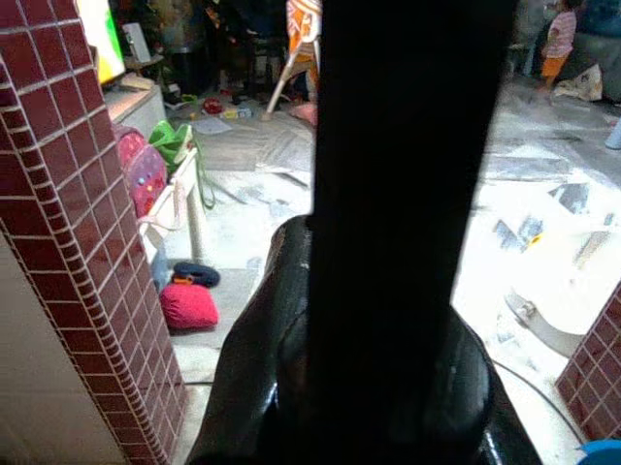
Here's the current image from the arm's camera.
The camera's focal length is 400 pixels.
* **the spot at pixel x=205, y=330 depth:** 104 centimeters.
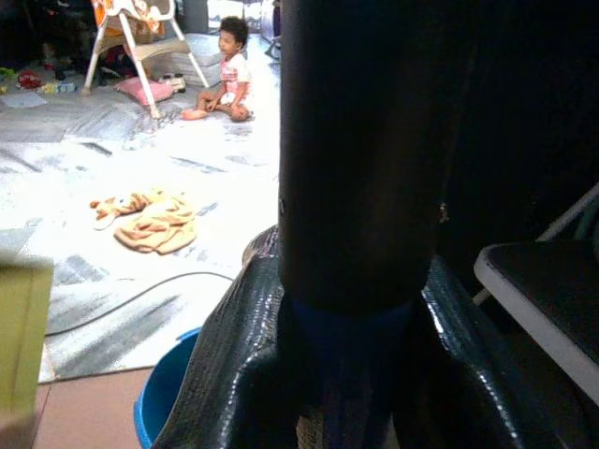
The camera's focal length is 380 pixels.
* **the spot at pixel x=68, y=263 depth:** 120 centimeters.
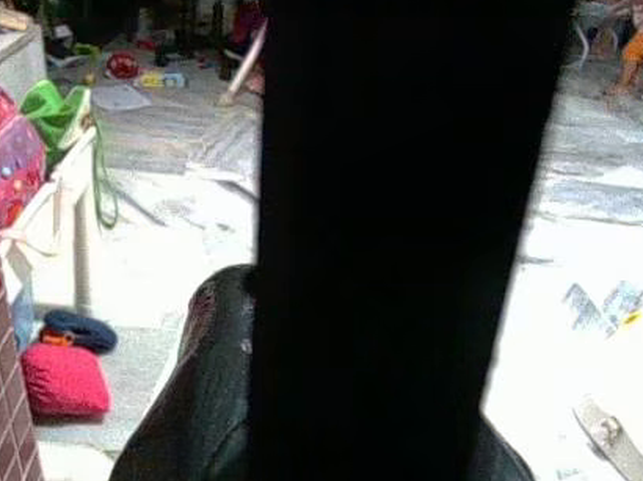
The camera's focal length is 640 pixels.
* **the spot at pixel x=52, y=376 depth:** 98 centimeters.
